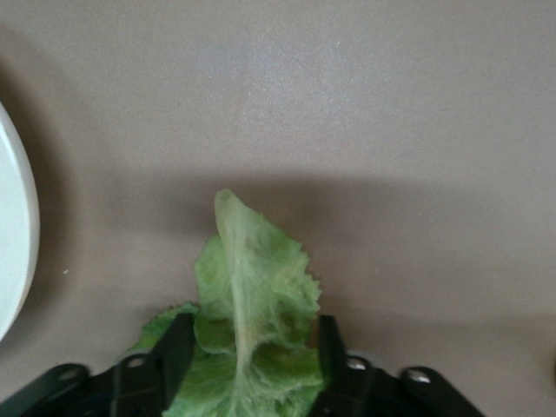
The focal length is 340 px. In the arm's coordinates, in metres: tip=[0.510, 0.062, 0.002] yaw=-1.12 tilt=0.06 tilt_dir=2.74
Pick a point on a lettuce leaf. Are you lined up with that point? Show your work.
Lettuce leaf: at (251, 304)
Spot straight below the gripper: (257, 332)
Error right in the image: about -0.001 m
Error up in the image: about 0.021 m
Image right, in the arm's axes = (cos(yaw), sin(yaw)) = (cos(-1.12), sin(-1.12)) = (0.436, -0.900)
Image up, in the arm's axes = (-sin(yaw), cos(yaw)) = (0.900, 0.436)
Move = error right * image right + error up * image up = -0.001 * (0.436, -0.900) + 0.021 * (0.900, 0.436) = (0.018, 0.010) m
Target = tip + move = (0.510, 0.062) + (0.018, 0.010) = (0.528, 0.072) m
Distance to move = sqrt(0.018^2 + 0.010^2) = 0.021 m
Lined up (within 0.02 m)? 0.021 >= 0.02, so no
